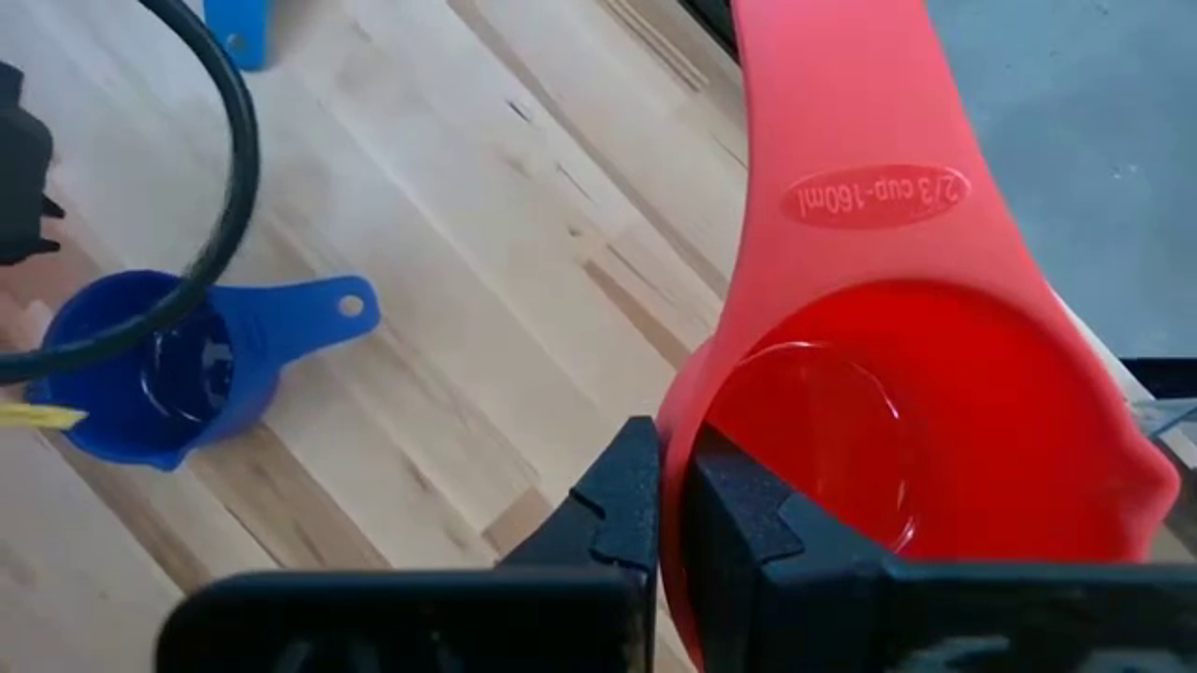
**To push the red measuring cup at pixel (894,371) toward the handle at pixel (296,318), which side of the red measuring cup at pixel (894,371) does my hand go on, left or right, from the camera's view?**
right

**Scanning the image like a line of English text, which would you come to first, the handle at pixel (296,318) or the red measuring cup at pixel (894,371)?**
the handle

**Leaving out the nearer of the red measuring cup at pixel (894,371) and the dark blue round cup at pixel (173,395) to the camera, is the dark blue round cup at pixel (173,395) the one left?**
yes

**Which side of the dark blue round cup at pixel (173,395) do I nudge, right or left, so it ends up farther from the middle of the image?**
right

**From which side should air be blown at the dark blue round cup at pixel (173,395) to move it away from the photo's middle, right or left?**
right

